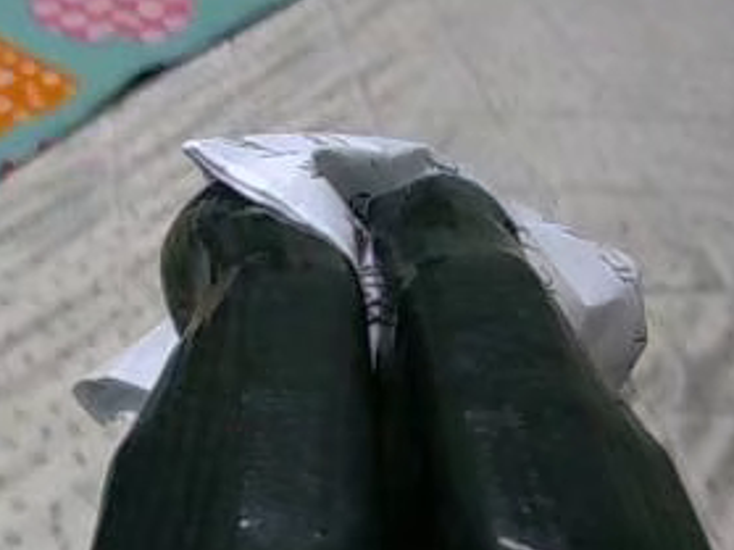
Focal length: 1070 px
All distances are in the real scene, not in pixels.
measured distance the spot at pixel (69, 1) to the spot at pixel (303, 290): 0.82 metres
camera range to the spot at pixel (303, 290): 0.07 metres
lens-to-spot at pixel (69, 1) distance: 0.83 metres
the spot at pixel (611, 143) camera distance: 0.81 metres
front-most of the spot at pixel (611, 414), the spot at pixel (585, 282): the spot at pixel (611, 414)
